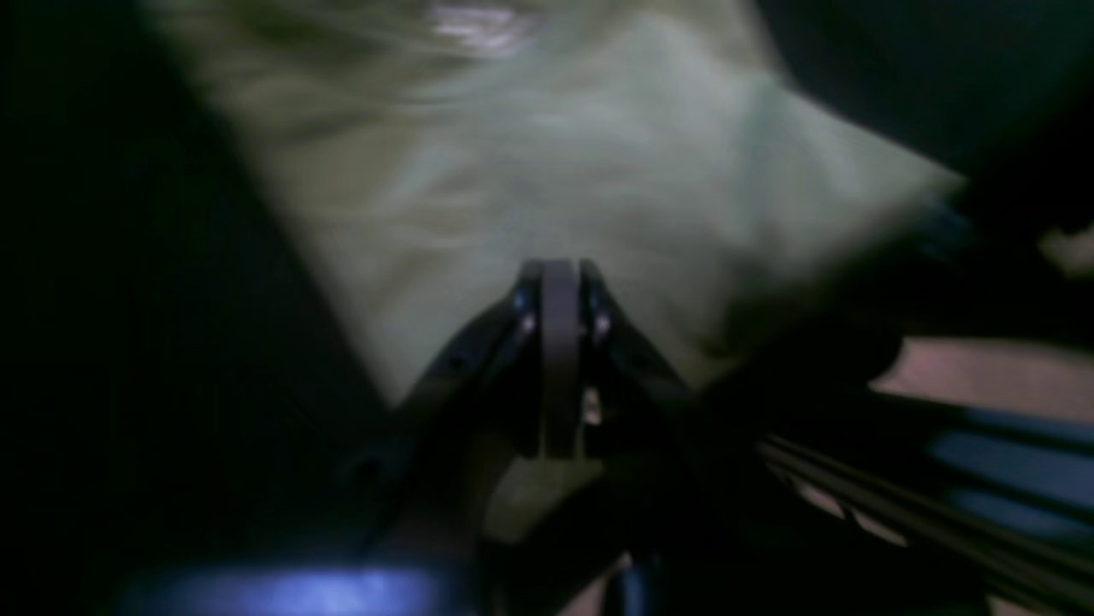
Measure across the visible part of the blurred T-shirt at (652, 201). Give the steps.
Actual size ~ 25.8 cm
Opposite edges: (269, 201), (926, 201)
Size in the image = 926 - 269 = 657 px
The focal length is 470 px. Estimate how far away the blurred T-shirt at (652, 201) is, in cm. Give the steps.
Distance from the camera = focal length * actual size / size in the image = 470 * 25.8 / 657 = 18.5 cm
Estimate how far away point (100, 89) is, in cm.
17.5
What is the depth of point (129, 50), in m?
0.176
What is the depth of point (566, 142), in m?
0.184
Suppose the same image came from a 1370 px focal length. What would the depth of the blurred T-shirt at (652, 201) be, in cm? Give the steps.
Distance from the camera = focal length * actual size / size in the image = 1370 * 25.8 / 657 = 53.8 cm
